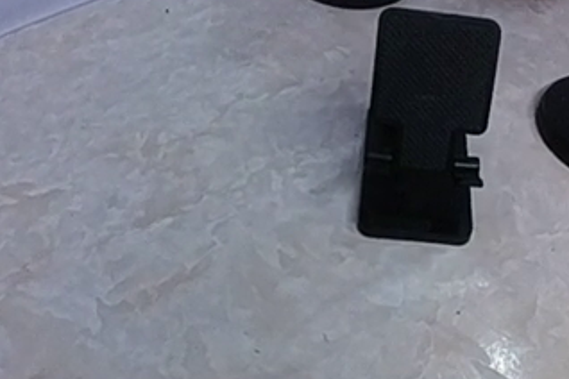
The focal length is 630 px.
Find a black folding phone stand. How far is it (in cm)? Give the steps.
Location: (435, 63)
Opposite edges: (413, 240), (441, 15)
Apparent size = sqrt((441 - 413)**2 + (240 - 15)**2) = 227 px
Real size ~ 13.4 cm
Depth = focal length * real size / apparent size = 630 * 13.4 / 227 = 37.2 cm
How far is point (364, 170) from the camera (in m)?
0.405
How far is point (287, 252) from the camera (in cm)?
37.2
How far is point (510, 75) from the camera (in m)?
0.494
